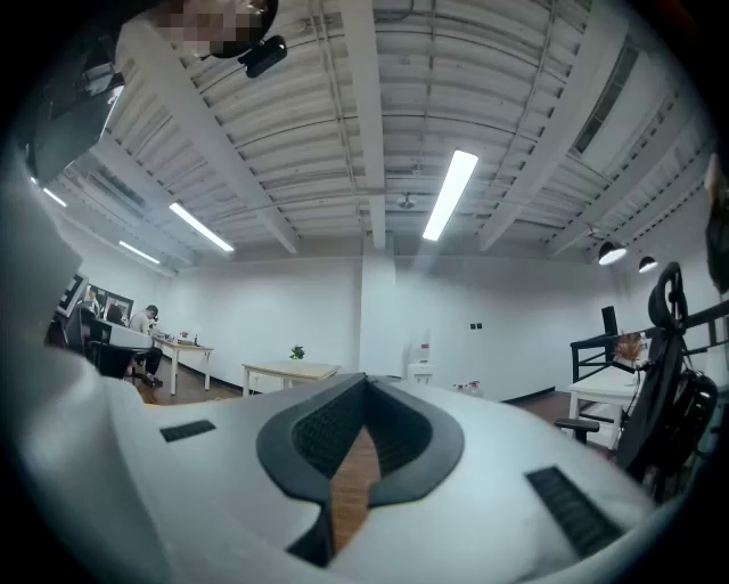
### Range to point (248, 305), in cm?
291.8

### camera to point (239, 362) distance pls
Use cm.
264.2

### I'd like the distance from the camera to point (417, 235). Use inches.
113.5

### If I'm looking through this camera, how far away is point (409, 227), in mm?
2682

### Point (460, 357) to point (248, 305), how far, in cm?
381.3

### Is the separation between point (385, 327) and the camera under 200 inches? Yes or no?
Yes.

